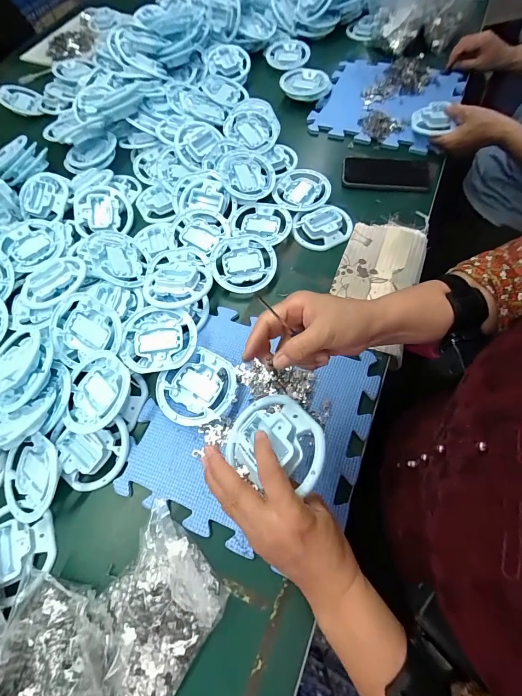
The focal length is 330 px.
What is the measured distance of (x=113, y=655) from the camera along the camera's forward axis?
0.323m

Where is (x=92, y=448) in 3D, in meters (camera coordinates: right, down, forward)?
(-0.210, 0.123, 0.412)

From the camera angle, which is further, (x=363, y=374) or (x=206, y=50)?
(x=206, y=50)

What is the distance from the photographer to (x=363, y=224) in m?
0.566

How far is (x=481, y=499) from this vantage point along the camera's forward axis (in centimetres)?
22.0

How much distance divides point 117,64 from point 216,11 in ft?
0.901

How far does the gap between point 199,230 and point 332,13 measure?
0.792 meters

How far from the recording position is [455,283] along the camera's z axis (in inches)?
13.78

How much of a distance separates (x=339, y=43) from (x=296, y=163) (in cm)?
50.0

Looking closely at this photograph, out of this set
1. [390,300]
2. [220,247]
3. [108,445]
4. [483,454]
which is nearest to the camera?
[483,454]

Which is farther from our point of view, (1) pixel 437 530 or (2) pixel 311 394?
(2) pixel 311 394

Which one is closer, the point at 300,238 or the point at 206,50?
the point at 300,238

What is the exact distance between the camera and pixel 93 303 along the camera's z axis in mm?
439

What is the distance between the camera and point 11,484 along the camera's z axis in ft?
1.375

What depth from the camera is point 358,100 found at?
0.726 metres

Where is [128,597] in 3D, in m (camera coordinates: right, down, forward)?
(-0.138, 0.257, 0.351)

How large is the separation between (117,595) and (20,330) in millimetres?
367

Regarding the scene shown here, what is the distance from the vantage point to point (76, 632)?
334mm

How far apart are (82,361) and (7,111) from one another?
725mm

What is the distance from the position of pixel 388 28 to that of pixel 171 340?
96.3 cm

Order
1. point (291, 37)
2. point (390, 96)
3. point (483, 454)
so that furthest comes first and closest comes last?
point (291, 37)
point (390, 96)
point (483, 454)

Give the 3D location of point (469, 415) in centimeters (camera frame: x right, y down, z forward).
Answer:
(15.8, 5.1, 25.7)

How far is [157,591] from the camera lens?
0.357m
